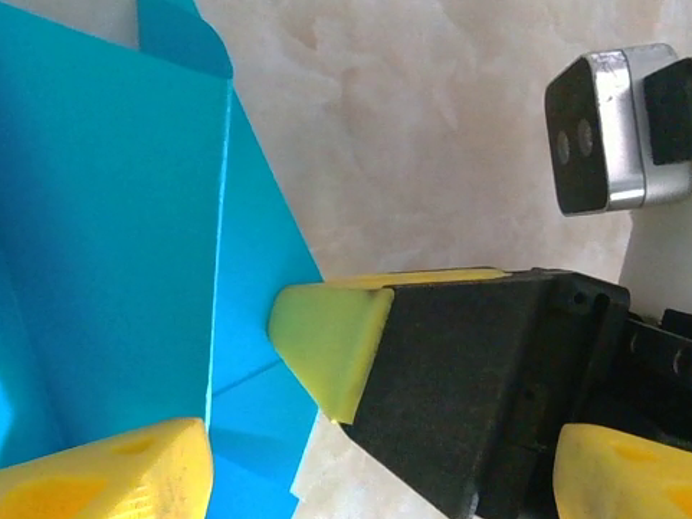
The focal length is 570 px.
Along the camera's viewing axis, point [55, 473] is 7cm out.
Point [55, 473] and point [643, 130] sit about 14cm from each other.
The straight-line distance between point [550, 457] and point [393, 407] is 4cm.
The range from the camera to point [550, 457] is 13cm.
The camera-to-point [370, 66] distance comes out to 18cm.
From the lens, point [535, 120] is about 25cm away.
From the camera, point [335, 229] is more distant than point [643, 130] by 5cm.
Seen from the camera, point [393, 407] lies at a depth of 13cm.
